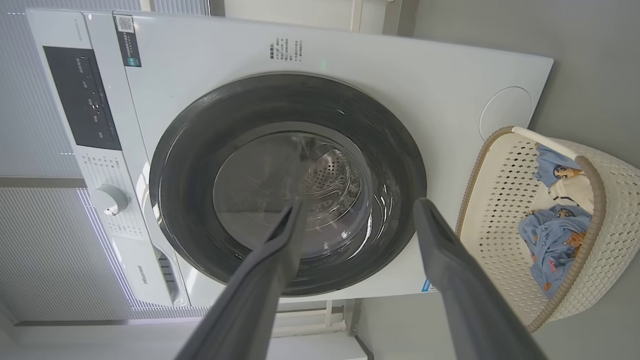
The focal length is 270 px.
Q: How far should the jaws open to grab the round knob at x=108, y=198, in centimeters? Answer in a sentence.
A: A grasp on the round knob at x=108, y=198 requires a jaw opening of about 5.1 cm.
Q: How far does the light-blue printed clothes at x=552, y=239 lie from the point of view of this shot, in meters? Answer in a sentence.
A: From the lens, the light-blue printed clothes at x=552, y=239 is about 0.390 m away.
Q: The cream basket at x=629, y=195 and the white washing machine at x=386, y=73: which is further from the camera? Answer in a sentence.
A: In terms of distance to the camera, between the cream basket at x=629, y=195 and the white washing machine at x=386, y=73 the larger belongs to the white washing machine.
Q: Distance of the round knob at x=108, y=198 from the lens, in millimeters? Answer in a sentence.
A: The distance from the camera to the round knob at x=108, y=198 is 432 mm.
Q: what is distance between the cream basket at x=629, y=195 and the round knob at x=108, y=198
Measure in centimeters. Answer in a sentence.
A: The direct distance between the cream basket at x=629, y=195 and the round knob at x=108, y=198 works out to 72.0 cm.
